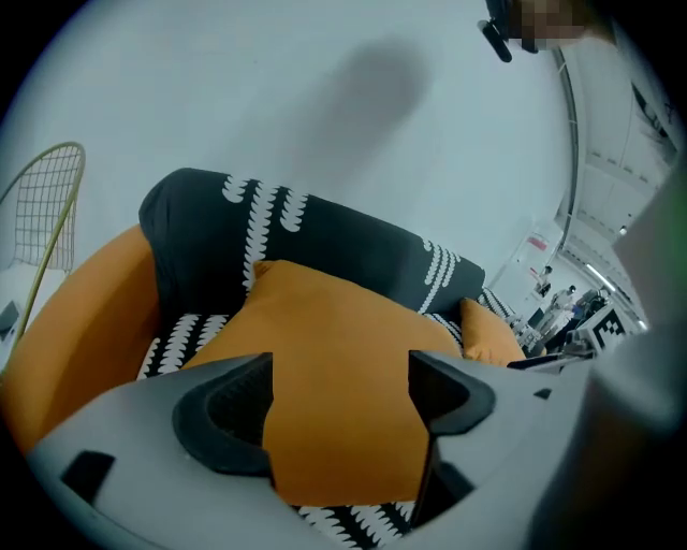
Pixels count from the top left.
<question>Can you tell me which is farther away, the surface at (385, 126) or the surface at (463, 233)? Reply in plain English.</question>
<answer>Of the surface at (385, 126) and the surface at (463, 233), the camera is farther from the surface at (463, 233).</answer>
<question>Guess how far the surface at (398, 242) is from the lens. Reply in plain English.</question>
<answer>Along the camera's viewing axis, the surface at (398, 242) is 478mm out.</answer>
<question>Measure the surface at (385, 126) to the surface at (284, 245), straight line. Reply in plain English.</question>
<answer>The real-world distance between the surface at (385, 126) and the surface at (284, 245) is approximately 399mm.</answer>
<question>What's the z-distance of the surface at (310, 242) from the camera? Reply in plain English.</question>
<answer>The camera sees the surface at (310, 242) at a depth of 365mm.</answer>
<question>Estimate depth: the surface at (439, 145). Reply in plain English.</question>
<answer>From the viewpoint of this photo, the surface at (439, 145) is 388mm away.</answer>
